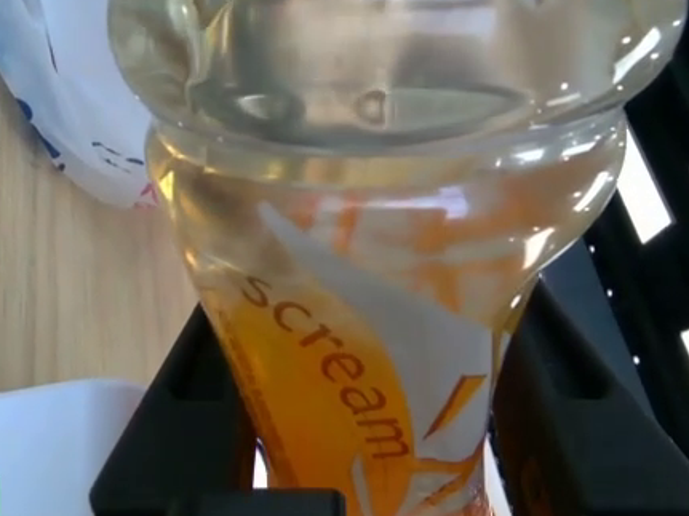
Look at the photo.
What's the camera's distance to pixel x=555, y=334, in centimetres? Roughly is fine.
9
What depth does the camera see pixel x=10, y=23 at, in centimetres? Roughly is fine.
18
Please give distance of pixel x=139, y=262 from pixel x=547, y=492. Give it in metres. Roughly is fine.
0.26
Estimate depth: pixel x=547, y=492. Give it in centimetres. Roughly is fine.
7
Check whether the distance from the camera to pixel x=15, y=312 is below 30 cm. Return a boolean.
true
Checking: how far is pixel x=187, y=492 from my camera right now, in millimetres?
66
